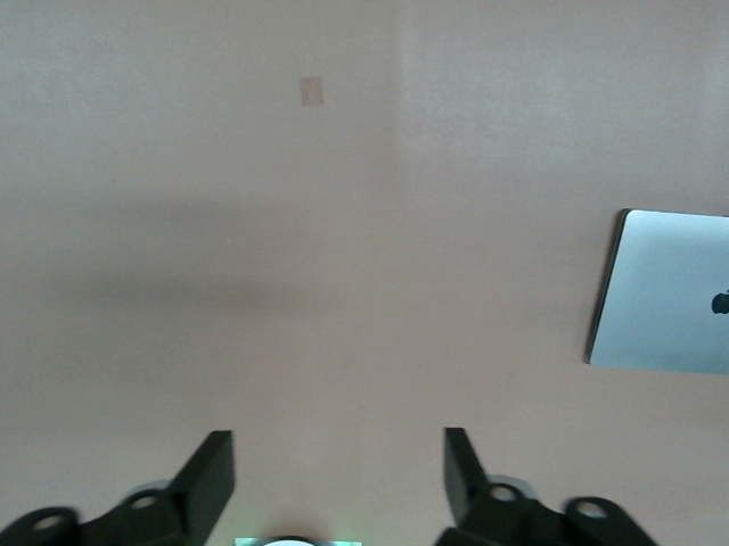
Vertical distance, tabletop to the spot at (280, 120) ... 0.0 cm.
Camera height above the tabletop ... 52.9 cm.
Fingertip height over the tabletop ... 39.0 cm.
